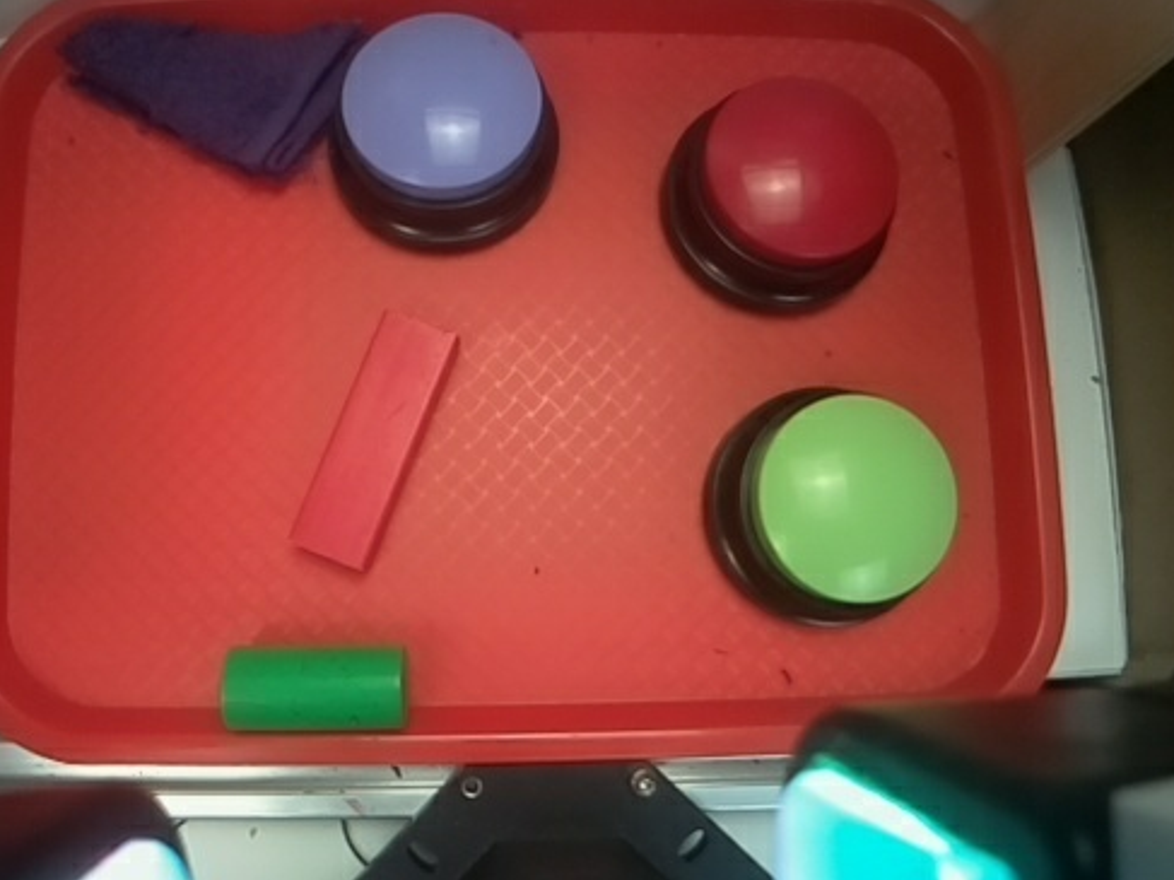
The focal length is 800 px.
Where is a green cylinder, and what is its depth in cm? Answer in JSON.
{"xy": [317, 688], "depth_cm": 25.8}
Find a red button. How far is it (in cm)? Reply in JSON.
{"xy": [799, 167], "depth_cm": 26.4}
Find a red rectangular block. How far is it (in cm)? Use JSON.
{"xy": [377, 435], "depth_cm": 27.8}
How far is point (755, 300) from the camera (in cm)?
28.8
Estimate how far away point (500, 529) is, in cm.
28.9
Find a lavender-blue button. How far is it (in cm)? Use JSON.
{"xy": [444, 112], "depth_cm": 26.7}
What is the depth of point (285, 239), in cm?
29.5
